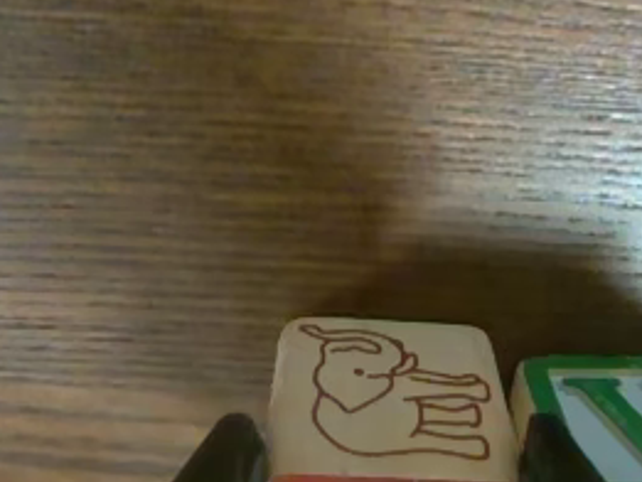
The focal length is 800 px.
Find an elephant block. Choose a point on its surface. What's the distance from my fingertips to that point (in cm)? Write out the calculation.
Where the fingertips would meet: at (382, 458), depth ≈ 9.5 cm
Elephant block: at (387, 404), depth ≈ 9.6 cm
Forward = object depth − fingertip depth = 9.6 − 9.5 = 0.1 cm
Right of the fingertips ≈ 0.1 cm
Down from the fingertips ≈ -0.6 cm
Total distance = √(forward² + right² + down²) = √(0.1² + 0.1² + (-0.6)²) = 0.6 cm
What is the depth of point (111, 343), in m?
0.114
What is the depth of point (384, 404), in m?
0.096
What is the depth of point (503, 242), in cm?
11.2
